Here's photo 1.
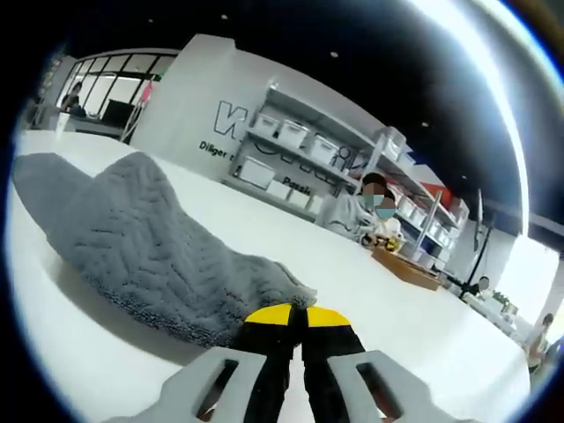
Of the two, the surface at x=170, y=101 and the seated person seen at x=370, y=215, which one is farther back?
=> the surface at x=170, y=101
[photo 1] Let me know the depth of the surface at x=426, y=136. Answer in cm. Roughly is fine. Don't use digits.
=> two hundred twenty-five centimetres
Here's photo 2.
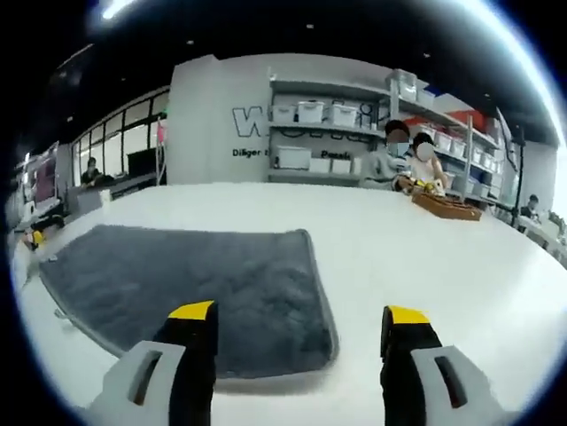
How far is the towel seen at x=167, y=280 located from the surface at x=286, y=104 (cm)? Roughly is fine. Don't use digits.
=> two hundred sixty-eight centimetres
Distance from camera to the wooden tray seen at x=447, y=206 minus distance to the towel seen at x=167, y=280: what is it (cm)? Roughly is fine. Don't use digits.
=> thirty-five centimetres
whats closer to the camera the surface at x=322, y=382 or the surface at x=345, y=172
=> the surface at x=322, y=382
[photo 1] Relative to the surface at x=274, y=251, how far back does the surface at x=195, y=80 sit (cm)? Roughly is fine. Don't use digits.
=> one hundred forty-eight centimetres
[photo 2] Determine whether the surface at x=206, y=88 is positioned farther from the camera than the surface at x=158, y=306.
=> yes
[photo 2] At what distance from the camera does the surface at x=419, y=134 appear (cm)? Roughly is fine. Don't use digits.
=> one hundred thirty-one centimetres
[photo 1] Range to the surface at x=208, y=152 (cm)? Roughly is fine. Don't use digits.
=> two hundred twenty-five centimetres
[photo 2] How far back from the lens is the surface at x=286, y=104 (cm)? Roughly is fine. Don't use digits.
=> two hundred twenty-six centimetres
